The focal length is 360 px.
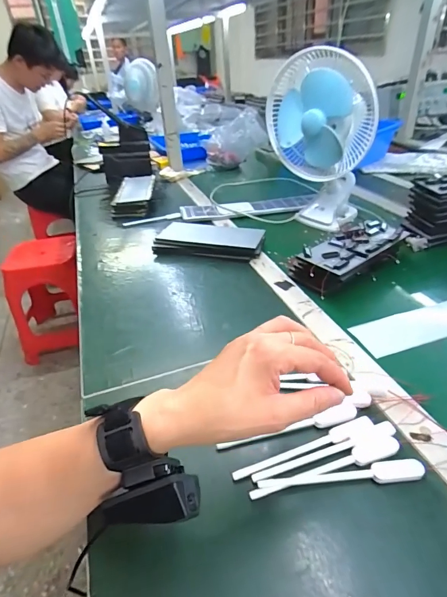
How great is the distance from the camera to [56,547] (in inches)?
36.05

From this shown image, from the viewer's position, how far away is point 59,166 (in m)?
1.706

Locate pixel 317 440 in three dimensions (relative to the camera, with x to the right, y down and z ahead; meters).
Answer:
(0.090, 0.136, 0.343)

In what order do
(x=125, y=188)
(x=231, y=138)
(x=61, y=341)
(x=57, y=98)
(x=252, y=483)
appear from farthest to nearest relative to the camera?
(x=57, y=98)
(x=61, y=341)
(x=231, y=138)
(x=125, y=188)
(x=252, y=483)

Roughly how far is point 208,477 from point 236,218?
1.947 feet

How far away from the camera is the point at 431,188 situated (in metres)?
0.630

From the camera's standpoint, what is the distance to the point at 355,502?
0.296 meters

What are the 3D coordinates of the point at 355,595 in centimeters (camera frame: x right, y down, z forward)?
(9.3, 20.8, 24.9)

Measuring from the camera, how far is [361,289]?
56.7 cm

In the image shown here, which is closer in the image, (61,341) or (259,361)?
(259,361)

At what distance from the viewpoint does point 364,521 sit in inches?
11.19

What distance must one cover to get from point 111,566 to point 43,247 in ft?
4.598

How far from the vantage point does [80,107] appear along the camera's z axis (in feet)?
7.998

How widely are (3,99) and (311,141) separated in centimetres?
148.9

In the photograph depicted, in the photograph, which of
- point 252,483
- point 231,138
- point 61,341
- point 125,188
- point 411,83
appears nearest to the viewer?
point 252,483

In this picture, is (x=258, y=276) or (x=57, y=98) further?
(x=57, y=98)

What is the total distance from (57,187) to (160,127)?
548mm

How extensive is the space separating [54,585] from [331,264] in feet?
3.253

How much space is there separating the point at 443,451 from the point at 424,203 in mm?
463

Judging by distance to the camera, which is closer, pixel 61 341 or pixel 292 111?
pixel 292 111

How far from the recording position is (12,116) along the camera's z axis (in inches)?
61.00

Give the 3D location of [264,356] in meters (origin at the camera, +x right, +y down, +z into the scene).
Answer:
(0.029, 0.042, 0.254)

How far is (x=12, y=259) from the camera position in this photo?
1338mm
